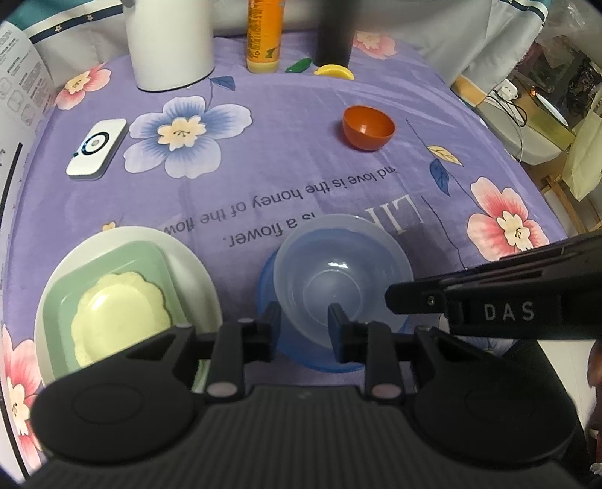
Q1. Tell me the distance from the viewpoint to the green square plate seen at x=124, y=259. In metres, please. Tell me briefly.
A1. Roughly 0.206 m.

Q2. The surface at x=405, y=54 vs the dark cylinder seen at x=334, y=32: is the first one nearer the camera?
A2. No.

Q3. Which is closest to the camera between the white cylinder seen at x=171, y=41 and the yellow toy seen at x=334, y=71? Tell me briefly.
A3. the white cylinder

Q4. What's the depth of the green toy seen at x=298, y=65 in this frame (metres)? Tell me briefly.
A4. Roughly 0.401 m.

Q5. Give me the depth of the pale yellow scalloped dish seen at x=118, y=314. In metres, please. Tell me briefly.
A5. Around 0.184 m.

